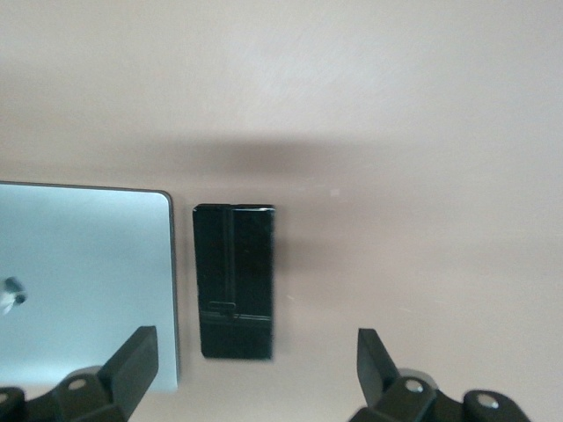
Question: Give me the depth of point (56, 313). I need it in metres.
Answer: about 0.318 m

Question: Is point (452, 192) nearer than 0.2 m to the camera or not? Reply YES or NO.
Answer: NO

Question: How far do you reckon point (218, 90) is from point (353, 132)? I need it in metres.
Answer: about 0.114 m

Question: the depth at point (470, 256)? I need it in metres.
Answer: about 0.309 m

